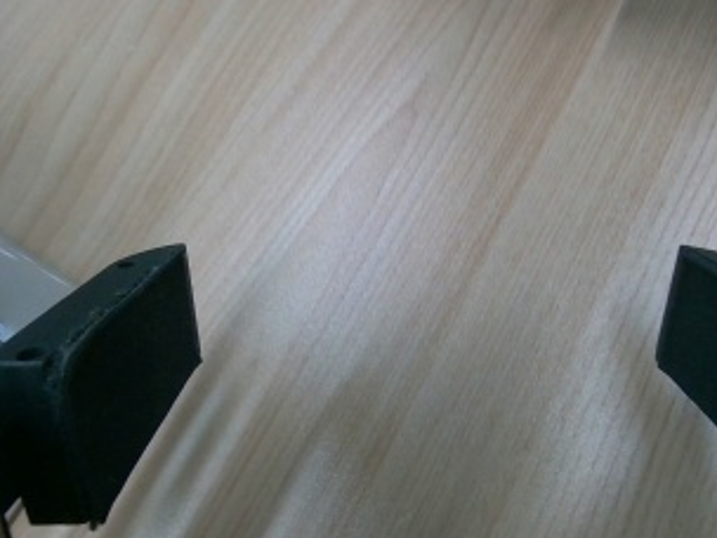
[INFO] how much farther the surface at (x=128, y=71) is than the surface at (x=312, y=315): 2.3 inches
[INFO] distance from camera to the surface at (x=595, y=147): 4.9 inches
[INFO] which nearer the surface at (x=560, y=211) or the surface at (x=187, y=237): the surface at (x=560, y=211)
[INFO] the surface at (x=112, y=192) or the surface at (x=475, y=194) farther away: the surface at (x=112, y=192)
